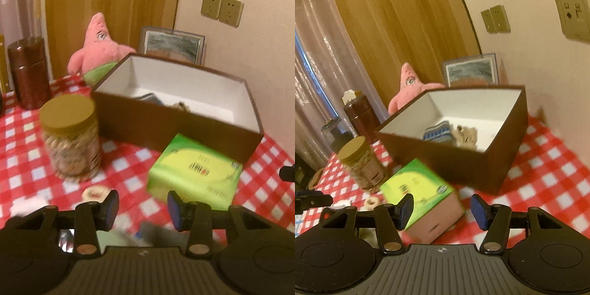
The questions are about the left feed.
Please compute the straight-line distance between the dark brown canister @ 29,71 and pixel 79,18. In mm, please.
260 millimetres.
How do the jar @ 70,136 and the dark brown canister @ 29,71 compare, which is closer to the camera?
The jar.
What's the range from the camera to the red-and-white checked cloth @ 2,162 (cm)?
34.3 centimetres.
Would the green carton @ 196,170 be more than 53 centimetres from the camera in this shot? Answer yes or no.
No.
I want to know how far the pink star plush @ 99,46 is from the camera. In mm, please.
503 millimetres.
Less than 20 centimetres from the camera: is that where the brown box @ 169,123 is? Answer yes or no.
No.
